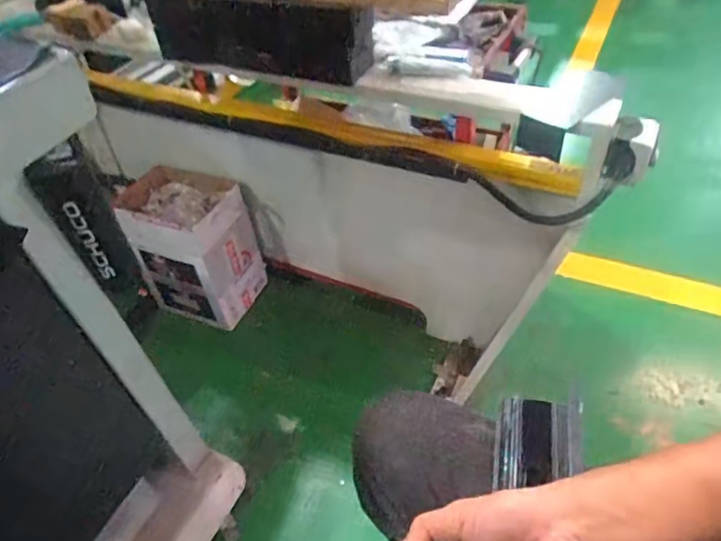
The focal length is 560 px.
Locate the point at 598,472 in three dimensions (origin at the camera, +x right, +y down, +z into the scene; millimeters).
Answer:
(174, 147, 411)

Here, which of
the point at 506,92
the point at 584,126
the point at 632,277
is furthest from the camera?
the point at 632,277

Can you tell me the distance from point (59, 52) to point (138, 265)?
0.588 m

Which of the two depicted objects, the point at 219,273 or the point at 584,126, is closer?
the point at 584,126

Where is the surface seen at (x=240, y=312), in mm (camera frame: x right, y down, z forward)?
(-344, 120, 1614)

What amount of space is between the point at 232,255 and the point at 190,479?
625 mm

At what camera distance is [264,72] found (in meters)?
1.135

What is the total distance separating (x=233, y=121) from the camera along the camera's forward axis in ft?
4.261

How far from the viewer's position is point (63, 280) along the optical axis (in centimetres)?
81.4

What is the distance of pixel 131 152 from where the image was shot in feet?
5.671

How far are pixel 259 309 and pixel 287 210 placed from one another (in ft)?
1.149

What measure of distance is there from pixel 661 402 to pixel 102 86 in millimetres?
1625

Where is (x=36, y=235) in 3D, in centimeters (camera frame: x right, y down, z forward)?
(-43.4, -4.6, 75.2)

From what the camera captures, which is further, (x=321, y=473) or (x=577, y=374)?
(x=577, y=374)

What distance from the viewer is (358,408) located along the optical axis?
56.67 inches

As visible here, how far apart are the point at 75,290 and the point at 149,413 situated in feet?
0.953

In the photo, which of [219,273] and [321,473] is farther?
[219,273]

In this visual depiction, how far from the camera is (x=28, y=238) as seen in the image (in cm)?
74.7

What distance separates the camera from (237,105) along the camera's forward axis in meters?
1.304

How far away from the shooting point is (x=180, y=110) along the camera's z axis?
4.532ft

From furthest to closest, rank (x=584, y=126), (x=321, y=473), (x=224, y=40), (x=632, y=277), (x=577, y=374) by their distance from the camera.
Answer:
1. (x=632, y=277)
2. (x=577, y=374)
3. (x=321, y=473)
4. (x=224, y=40)
5. (x=584, y=126)

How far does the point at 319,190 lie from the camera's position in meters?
1.332

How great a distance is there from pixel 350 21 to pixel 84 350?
2.302ft
